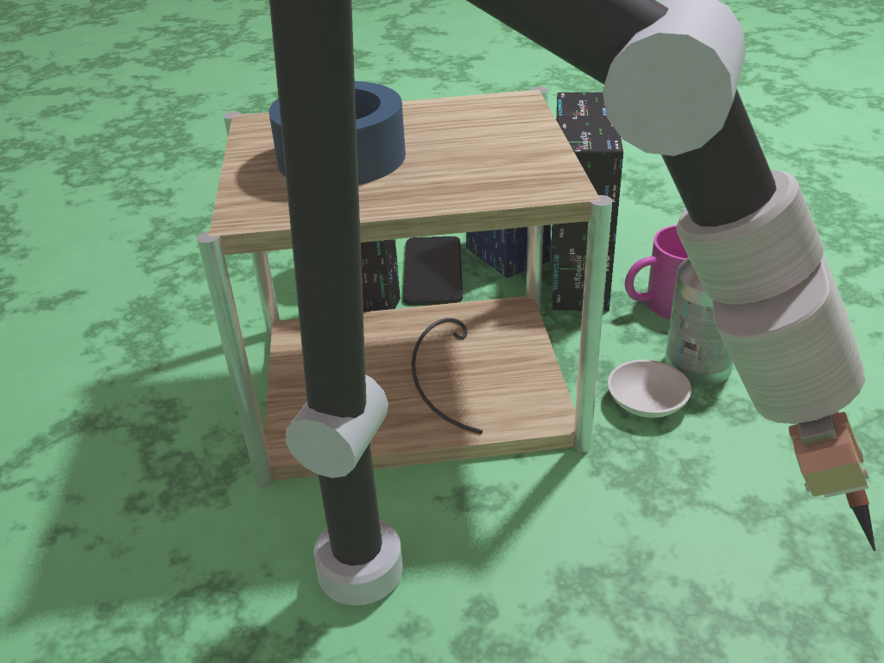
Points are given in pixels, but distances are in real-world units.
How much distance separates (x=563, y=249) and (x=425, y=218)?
333mm

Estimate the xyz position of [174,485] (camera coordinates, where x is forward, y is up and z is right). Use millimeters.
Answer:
(816, -145, -251)

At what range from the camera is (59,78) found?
5.636ft

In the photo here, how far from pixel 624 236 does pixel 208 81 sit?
93.5cm

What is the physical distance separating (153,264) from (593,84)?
0.867m

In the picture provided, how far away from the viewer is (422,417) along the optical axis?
853 mm

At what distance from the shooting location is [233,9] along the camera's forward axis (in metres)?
2.042

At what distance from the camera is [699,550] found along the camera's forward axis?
732 millimetres

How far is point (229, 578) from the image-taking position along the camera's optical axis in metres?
0.728

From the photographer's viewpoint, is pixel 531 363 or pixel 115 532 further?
pixel 531 363

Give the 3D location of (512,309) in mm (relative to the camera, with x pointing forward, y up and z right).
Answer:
(993, 25, 80)

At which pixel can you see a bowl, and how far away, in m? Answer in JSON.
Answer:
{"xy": [649, 388], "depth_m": 0.894}

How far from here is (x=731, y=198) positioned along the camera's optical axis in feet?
1.300

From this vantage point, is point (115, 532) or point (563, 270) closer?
point (115, 532)

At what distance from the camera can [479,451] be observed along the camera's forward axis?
825 millimetres

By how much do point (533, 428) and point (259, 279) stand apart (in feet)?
1.128

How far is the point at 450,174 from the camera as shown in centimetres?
72.4

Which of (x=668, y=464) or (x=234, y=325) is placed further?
(x=668, y=464)
